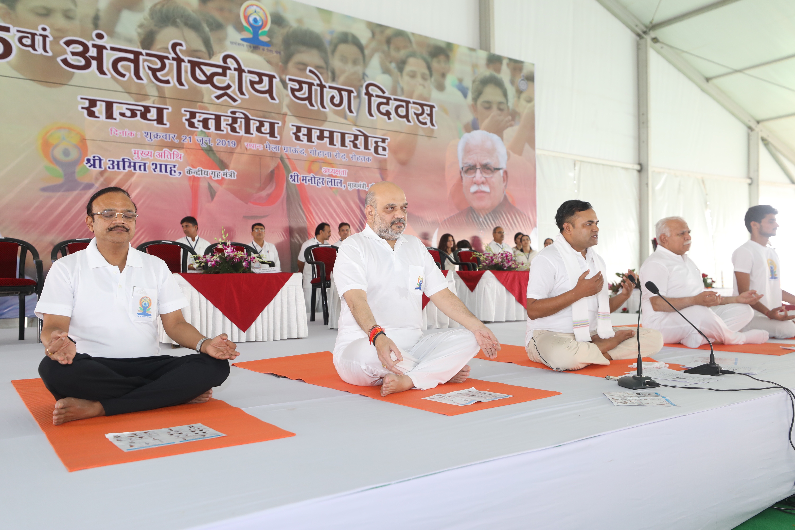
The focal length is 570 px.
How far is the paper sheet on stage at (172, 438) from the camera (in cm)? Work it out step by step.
Endpoints: (113, 443), (219, 432)
Physical size: about 32.9 cm
Apparent size = sqrt((219 - 113)^2 + (443 - 432)^2) = 107 px
Distance = focal length * physical size / apparent size = 570 * 32.9 / 107 = 175.3 cm
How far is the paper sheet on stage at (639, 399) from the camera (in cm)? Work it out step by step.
Endpoints: (603, 392), (675, 404)
Physical size: about 27.5 cm
Apparent size = sqrt((675 - 603)^2 + (404 - 392)^2) = 73 px
Distance = focal length * physical size / apparent size = 570 * 27.5 / 73 = 214.7 cm
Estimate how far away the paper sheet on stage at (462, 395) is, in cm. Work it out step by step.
Endpoints: (424, 398), (511, 396)
Physical size: about 35.1 cm
Apparent size = sqrt((511 - 424)^2 + (398 - 396)^2) = 87 px
Distance = focal length * physical size / apparent size = 570 * 35.1 / 87 = 230.0 cm
